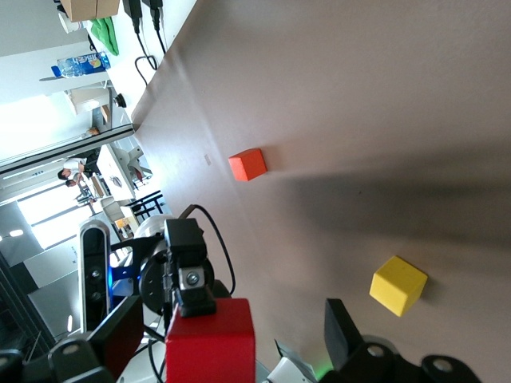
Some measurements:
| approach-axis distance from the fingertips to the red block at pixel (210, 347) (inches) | 1 |
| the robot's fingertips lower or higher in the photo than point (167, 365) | higher |
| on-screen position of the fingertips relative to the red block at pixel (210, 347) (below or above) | above |
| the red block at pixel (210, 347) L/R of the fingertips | left |
